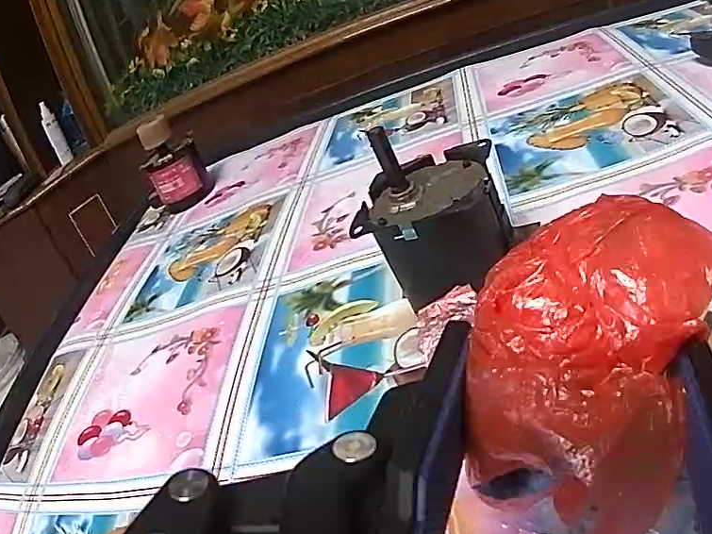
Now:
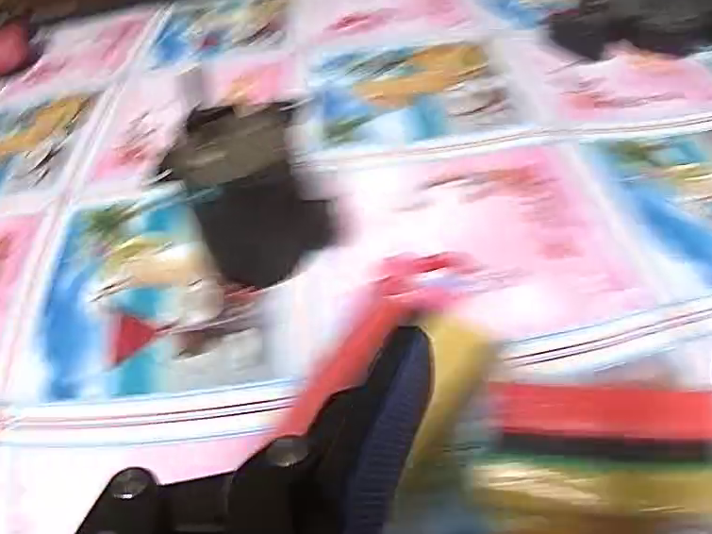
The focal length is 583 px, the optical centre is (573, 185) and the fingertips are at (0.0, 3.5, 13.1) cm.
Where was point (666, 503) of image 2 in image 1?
out of view
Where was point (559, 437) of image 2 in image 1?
out of view
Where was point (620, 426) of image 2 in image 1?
out of view
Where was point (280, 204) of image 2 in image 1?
[485, 239]
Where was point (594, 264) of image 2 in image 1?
out of view
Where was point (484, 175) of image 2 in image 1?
[673, 181]
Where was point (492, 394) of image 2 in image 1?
out of view
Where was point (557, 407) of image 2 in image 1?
out of view
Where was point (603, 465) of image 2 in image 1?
out of view
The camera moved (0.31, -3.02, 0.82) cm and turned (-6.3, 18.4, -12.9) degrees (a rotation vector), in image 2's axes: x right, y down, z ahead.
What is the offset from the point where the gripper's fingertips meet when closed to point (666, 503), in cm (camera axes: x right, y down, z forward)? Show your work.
Match in image 1: out of view, so can't triangulate
Estimated depth ≈ 16.0 cm
Right of the camera ≈ 2.9 cm
Down from the camera ≈ 9.8 cm
Offset = (right, down, depth) - fingertips = (2.9, 9.8, 16.0) - (0.0, 3.5, 13.1) = (2.9, 6.3, 2.9) cm
Between the fingers? no
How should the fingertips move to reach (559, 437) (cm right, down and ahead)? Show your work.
Match in image 1: out of view, so can't triangulate
Estimated depth ≈ 17.2 cm
Right of the camera ≈ -0.4 cm
Down from the camera ≈ 7.9 cm
Offset = (right, down, depth) - fingertips = (-0.4, 7.9, 17.2) - (0.0, 3.5, 13.1) = (-0.4, 4.4, 4.1) cm
Between the fingers? no
